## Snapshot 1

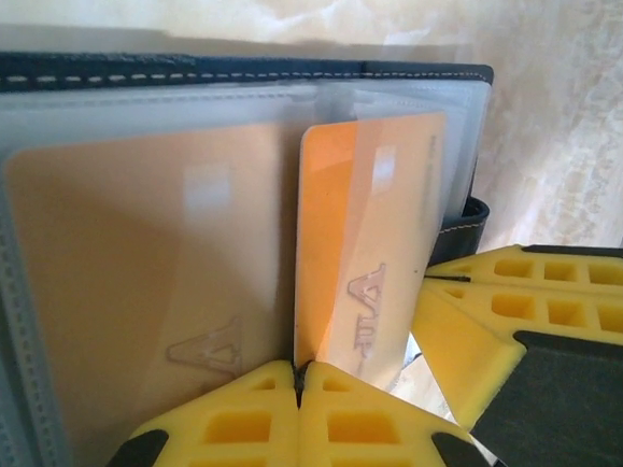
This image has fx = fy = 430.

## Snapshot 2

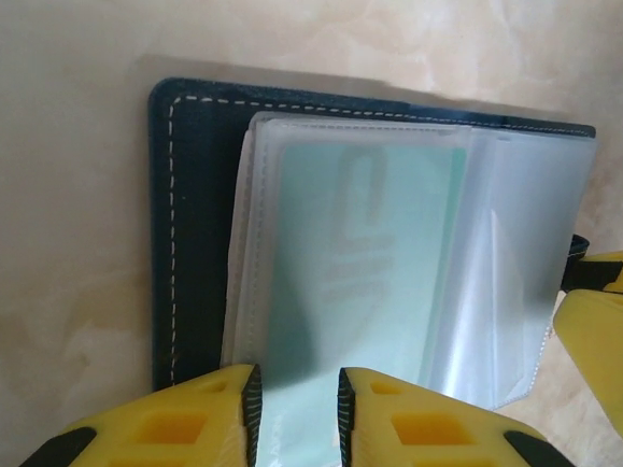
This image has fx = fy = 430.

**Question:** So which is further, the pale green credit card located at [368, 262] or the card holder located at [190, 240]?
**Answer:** the pale green credit card

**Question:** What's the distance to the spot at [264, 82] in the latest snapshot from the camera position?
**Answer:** 3.3 inches

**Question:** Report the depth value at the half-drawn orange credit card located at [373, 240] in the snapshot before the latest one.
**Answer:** 4.0 inches

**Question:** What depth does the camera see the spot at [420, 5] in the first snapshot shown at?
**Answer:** 4.3 inches

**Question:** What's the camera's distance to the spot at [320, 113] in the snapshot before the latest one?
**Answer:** 3.4 inches

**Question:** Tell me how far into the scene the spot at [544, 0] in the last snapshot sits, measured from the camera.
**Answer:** 5.1 inches

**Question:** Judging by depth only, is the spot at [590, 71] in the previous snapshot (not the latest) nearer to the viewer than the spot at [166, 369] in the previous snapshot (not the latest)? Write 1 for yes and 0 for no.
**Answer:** 0

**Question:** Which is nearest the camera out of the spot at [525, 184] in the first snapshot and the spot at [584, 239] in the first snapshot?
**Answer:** the spot at [525, 184] in the first snapshot

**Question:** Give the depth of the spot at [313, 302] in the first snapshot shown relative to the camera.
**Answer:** 3.6 inches

